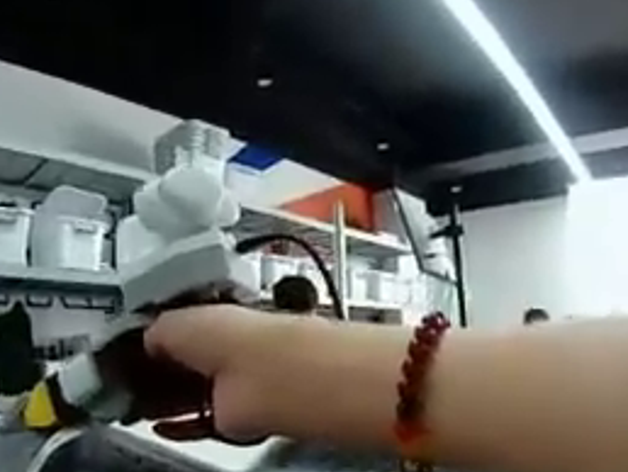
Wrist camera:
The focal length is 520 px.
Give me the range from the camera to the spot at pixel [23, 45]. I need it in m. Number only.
2.64

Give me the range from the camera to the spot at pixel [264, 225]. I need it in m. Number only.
3.64

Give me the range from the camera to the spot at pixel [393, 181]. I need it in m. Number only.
5.18

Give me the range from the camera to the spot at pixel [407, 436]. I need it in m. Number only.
0.17

